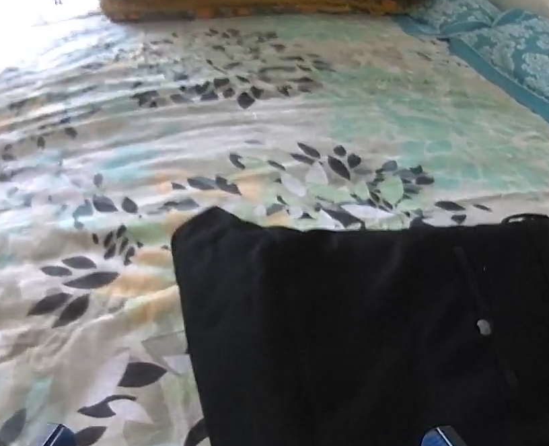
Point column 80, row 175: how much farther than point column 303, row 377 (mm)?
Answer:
roughly 214 millimetres
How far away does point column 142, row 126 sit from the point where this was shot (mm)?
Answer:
roughly 527 millimetres
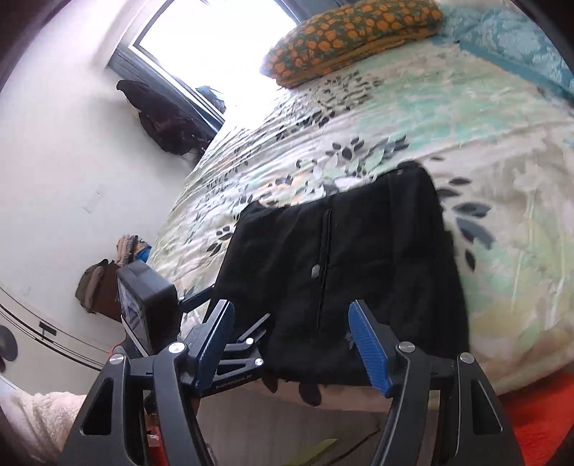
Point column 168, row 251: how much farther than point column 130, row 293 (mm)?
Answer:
roughly 558 millimetres
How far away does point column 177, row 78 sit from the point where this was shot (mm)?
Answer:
roughly 2026 millimetres
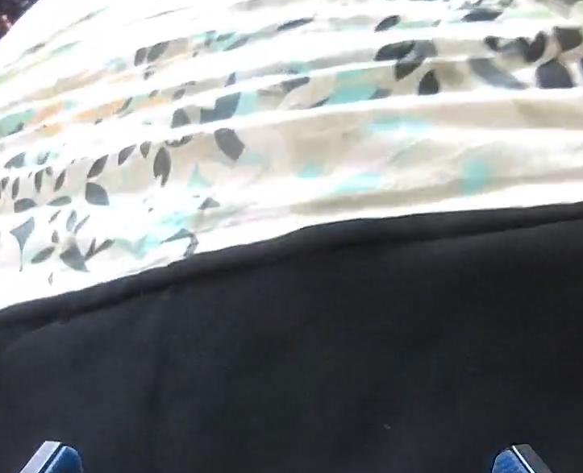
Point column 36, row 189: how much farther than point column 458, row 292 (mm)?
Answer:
roughly 148 millimetres
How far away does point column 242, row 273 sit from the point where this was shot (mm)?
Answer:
roughly 211 millimetres
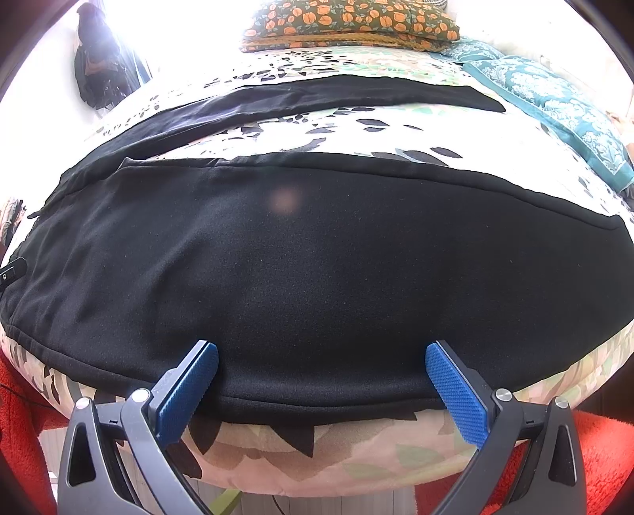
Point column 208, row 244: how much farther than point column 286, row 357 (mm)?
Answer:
roughly 29 millimetres
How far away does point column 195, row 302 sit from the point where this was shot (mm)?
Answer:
roughly 117 millimetres
